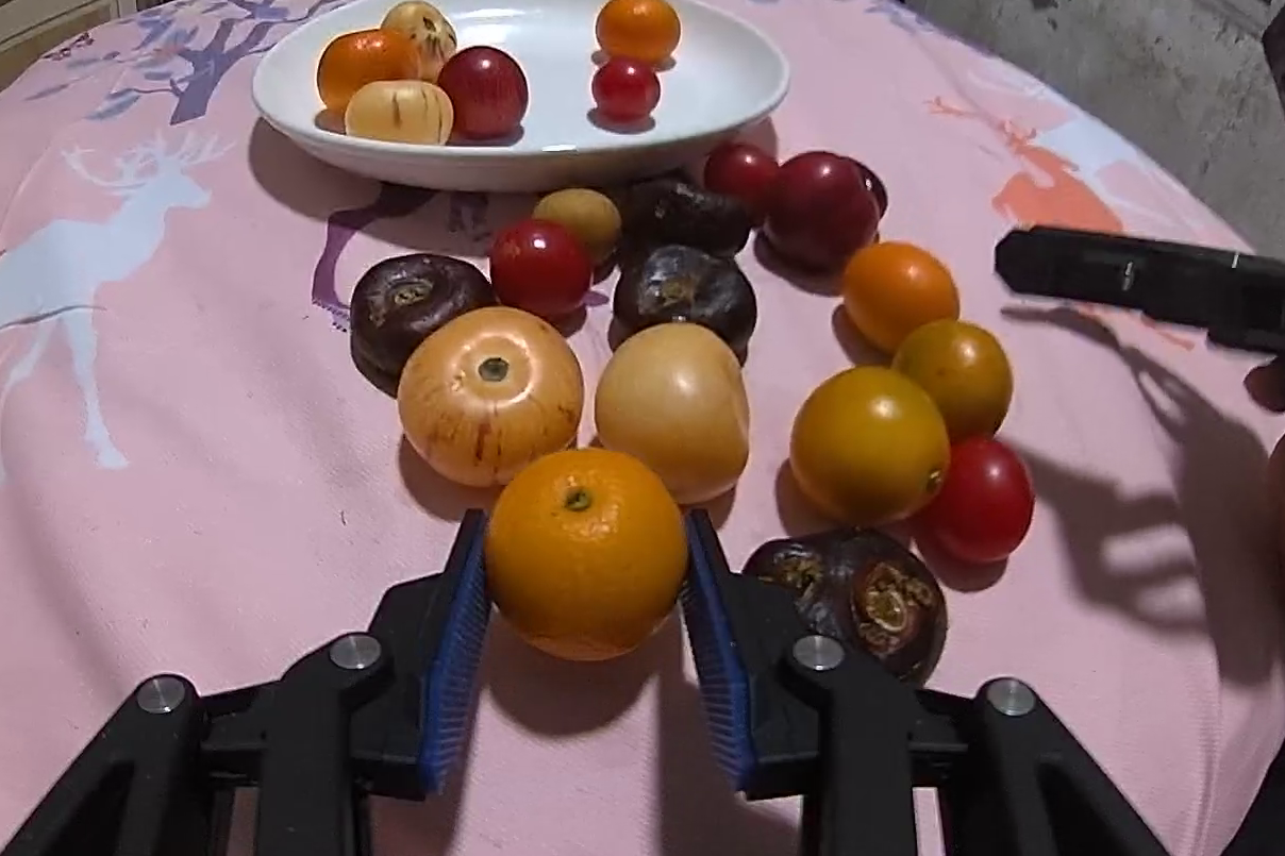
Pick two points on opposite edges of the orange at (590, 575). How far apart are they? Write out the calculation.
Real size ≈ 3.6 cm
Edge pixels: (571, 449), (603, 660)
Size in pixels = √((603 - 571)² + (660 - 449)²) = 213 px
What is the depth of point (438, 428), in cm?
13.7
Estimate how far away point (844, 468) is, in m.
0.134
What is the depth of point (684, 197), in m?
0.193
